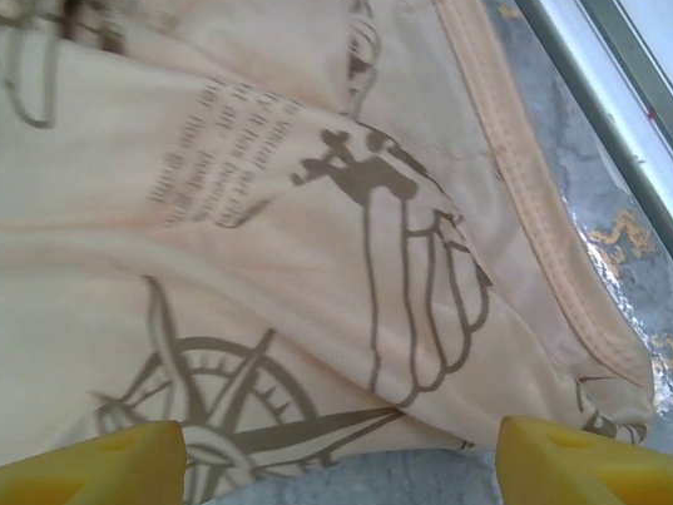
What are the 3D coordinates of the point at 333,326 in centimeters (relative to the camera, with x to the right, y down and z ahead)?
(-0.1, 2.0, 13.2)

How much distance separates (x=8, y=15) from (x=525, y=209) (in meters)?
0.173

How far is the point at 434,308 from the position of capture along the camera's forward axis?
12.8cm

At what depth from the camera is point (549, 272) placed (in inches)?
5.43

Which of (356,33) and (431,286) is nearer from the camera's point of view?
(431,286)

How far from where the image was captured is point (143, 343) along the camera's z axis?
5.93 inches

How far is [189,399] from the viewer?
0.142 metres

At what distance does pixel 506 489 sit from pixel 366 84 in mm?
114

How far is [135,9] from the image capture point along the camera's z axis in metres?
0.158

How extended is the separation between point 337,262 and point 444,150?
1.80 inches

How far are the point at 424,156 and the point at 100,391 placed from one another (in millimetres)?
122

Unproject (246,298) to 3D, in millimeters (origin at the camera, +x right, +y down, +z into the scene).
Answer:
(-25, 13, 138)

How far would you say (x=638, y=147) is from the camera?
13.7 centimetres

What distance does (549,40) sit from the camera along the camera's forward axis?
0.143 m

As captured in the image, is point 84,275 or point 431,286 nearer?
point 431,286

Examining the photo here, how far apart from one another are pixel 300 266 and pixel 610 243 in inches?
3.41

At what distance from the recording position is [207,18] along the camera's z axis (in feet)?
0.502

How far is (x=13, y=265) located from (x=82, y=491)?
116mm

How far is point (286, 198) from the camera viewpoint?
13.9cm

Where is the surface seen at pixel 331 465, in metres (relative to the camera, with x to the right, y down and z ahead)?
(-0.001, 0.062, 0.141)
